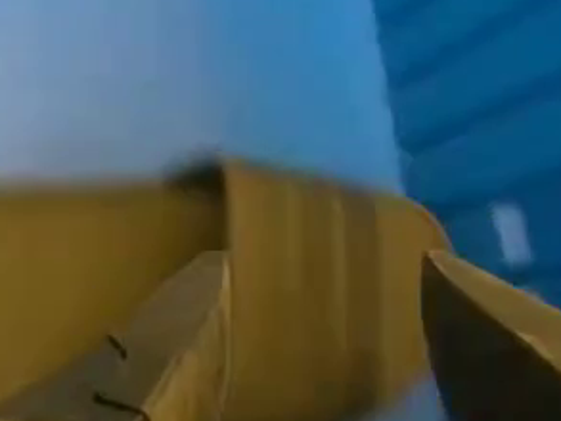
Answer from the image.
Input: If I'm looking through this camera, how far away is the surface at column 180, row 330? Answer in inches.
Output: 3.0 inches.
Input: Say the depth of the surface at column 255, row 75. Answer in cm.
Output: 27.3 centimetres.
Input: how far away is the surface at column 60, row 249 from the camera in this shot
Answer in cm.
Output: 20.1 centimetres.
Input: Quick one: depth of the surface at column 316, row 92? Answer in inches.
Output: 11.2 inches.
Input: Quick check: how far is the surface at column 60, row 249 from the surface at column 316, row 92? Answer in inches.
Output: 5.5 inches.
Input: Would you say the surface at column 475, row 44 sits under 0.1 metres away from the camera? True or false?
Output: False.
